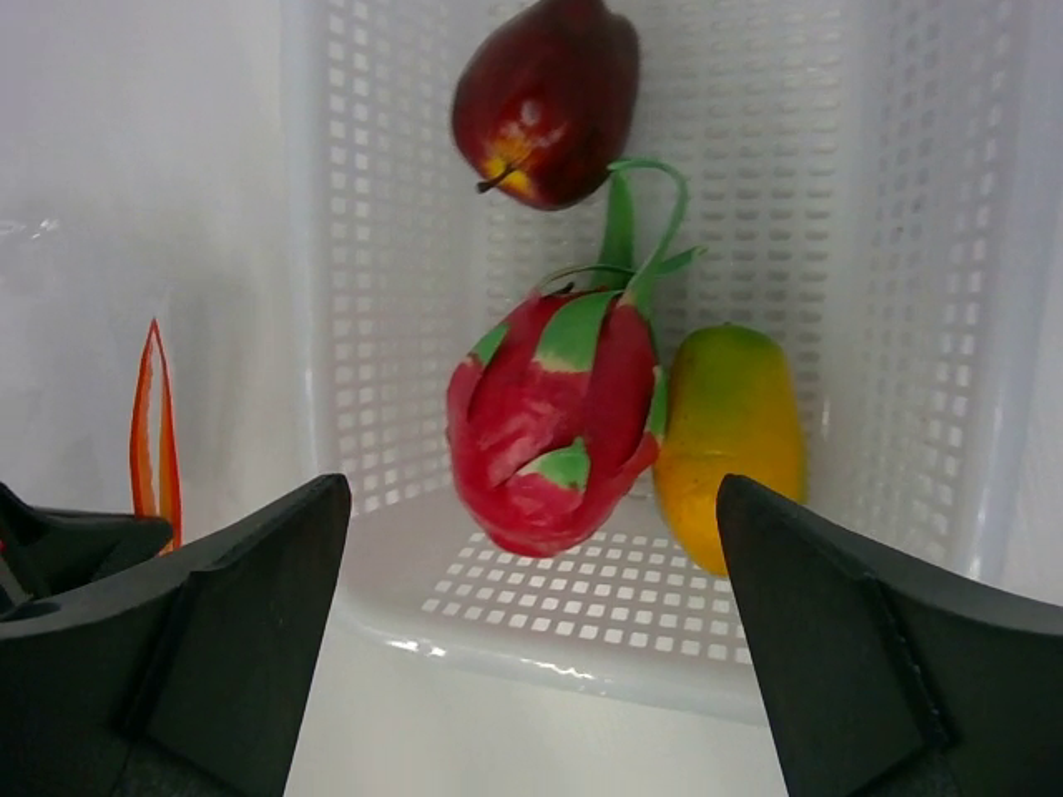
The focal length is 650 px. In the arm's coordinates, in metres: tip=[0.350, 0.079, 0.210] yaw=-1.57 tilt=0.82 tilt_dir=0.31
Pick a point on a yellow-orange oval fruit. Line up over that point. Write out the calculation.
Yellow-orange oval fruit: pixel (733, 405)
Where the gripper would land: (624, 426)
Gap right in the picture ≈ 0.041 m
Gap up in the picture ≈ 0.007 m
Picture right, in the arm's axes = (cos(yaw), sin(yaw)) = (cos(-1.57), sin(-1.57)) = (0.001, -1.000)
Picture up, in the arm's axes = (-sin(yaw), cos(yaw)) = (1.000, 0.001)
Move = gap right × picture right + gap up × picture up = 0.041 × (0.001, -1.000) + 0.007 × (1.000, 0.001) = (0.007, -0.041) m
Goal = tip + move = (0.350, 0.079) + (0.007, -0.041) = (0.357, 0.038) m
Length of the move = √(0.007² + (-0.041)²) = 0.042 m
Already lined up (within 0.02 m)? 0.042 ≥ 0.02, so no
